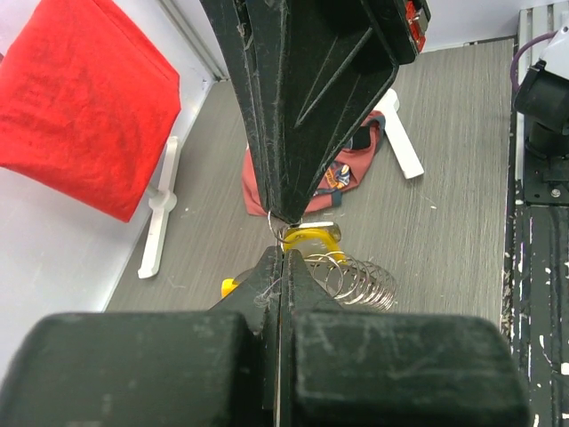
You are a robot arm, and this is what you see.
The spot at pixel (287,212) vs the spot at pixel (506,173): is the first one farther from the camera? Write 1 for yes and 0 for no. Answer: 0
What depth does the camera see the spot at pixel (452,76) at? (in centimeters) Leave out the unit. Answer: 63.3
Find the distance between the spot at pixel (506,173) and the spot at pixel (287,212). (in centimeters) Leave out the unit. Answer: 50.0
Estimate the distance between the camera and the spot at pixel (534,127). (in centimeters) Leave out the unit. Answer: 46.8
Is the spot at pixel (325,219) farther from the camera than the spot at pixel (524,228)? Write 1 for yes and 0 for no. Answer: 1
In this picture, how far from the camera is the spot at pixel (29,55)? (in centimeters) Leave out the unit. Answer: 45.9
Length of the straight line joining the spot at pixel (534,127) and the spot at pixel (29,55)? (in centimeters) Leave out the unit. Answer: 68.6
